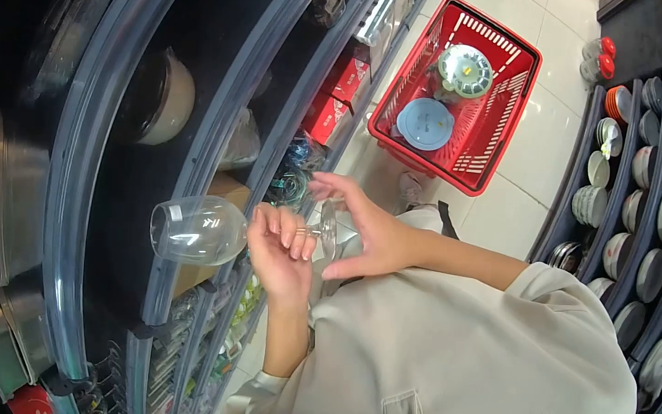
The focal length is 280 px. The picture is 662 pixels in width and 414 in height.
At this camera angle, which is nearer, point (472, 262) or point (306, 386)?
point (306, 386)

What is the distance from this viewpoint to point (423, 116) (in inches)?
28.78

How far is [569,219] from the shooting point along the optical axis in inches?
39.32

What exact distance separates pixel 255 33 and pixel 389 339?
44.8cm

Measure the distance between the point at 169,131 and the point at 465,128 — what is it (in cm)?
81.9

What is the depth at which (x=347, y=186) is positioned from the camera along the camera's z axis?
0.988ft

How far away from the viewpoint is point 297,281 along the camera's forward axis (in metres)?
0.314

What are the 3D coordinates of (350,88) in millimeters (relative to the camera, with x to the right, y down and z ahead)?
(68, -423, 951)

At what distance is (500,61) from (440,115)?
27.3cm

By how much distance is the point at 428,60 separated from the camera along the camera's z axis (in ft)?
2.486

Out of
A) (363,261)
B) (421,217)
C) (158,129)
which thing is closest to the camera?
(363,261)

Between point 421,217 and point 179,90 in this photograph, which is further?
point 421,217

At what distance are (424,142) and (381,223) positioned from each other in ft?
1.704

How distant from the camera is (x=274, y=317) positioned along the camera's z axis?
0.319 m

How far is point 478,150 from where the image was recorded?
0.680 m

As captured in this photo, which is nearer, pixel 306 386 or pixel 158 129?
pixel 306 386

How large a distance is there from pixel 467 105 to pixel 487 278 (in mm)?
731

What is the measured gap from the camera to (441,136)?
29.38 inches

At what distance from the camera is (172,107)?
13.26 inches

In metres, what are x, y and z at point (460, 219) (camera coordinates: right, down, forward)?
(0.626, 0.065, 1.275)

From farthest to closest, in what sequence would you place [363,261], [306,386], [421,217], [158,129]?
1. [421,217]
2. [158,129]
3. [363,261]
4. [306,386]

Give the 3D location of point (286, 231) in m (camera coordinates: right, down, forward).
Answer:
(-0.049, 0.027, 0.310)

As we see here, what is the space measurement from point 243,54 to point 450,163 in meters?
0.682
